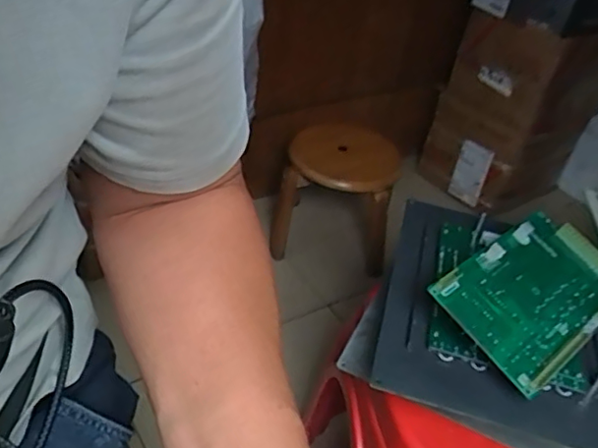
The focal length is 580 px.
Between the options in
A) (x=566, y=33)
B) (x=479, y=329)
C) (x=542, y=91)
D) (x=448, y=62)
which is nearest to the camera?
(x=479, y=329)

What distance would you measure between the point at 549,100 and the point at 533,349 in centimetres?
100.3

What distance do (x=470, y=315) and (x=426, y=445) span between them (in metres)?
0.138

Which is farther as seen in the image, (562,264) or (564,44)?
(564,44)

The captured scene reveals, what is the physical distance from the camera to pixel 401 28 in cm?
146.8

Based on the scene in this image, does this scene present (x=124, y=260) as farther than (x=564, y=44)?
No

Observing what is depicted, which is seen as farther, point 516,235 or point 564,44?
point 564,44

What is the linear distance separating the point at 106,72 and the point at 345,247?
4.174 feet

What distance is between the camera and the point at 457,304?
0.504 metres

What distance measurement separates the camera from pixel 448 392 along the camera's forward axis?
0.507 metres

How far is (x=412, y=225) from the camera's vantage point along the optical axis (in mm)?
673

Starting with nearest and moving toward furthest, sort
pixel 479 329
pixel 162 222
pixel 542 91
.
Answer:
1. pixel 162 222
2. pixel 479 329
3. pixel 542 91

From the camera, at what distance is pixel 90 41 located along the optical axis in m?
0.194

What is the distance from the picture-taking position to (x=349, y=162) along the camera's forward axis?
1266 mm

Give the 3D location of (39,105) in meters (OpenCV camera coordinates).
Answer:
(-0.089, -0.041, 0.194)

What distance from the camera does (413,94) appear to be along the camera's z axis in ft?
5.085

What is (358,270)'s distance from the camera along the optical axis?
139.4cm

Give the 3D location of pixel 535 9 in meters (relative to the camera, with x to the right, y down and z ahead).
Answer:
(0.495, -0.451, 1.233)

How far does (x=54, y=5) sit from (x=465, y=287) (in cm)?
43.3

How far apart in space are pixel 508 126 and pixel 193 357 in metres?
1.337

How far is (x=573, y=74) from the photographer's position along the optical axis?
4.166 ft

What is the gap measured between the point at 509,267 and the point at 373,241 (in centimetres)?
82.5

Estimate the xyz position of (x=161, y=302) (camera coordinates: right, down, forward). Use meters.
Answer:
(-0.069, 0.039, 0.286)
